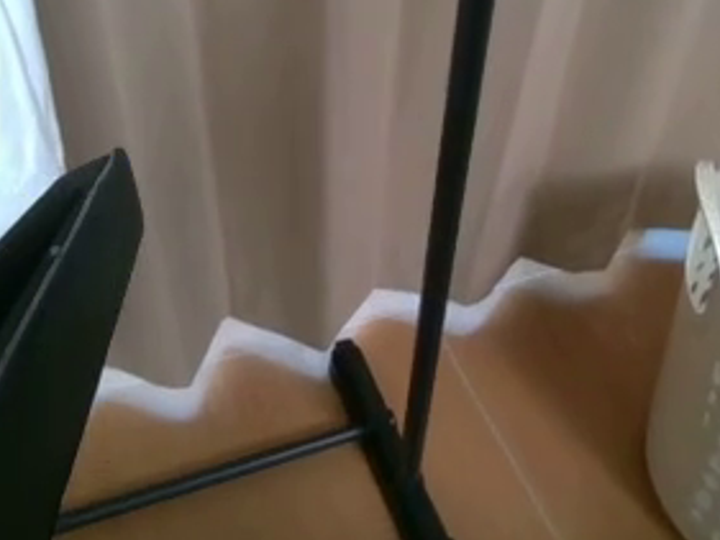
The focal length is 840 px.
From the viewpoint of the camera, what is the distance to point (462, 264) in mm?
1078

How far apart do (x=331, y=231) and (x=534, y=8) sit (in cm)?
32.5

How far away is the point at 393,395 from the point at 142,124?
47.5 cm

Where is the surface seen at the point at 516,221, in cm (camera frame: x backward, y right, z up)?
(-107.7, 20.4, 6.4)

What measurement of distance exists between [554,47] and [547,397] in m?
0.439

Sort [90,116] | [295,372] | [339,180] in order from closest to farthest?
[90,116], [339,180], [295,372]

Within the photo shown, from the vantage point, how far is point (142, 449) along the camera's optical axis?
0.998m

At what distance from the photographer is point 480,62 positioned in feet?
1.818

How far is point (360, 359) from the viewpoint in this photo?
3.483 ft

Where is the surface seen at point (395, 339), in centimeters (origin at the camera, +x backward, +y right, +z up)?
(-112.2, 5.0, -9.0)

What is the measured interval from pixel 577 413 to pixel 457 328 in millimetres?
196

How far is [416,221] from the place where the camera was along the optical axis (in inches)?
40.91

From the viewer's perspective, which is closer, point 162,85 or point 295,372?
point 162,85

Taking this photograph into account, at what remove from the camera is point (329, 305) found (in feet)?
3.369

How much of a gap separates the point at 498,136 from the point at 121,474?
0.572 meters

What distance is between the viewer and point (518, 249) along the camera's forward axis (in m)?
1.134

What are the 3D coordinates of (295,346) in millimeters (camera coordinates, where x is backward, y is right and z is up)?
(-1088, -80, -97)

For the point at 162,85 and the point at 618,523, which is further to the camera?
the point at 618,523

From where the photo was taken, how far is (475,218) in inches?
40.14

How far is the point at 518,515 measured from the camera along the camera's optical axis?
0.941 metres

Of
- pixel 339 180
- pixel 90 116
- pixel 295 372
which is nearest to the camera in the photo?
pixel 90 116

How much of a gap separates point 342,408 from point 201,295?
0.222 m
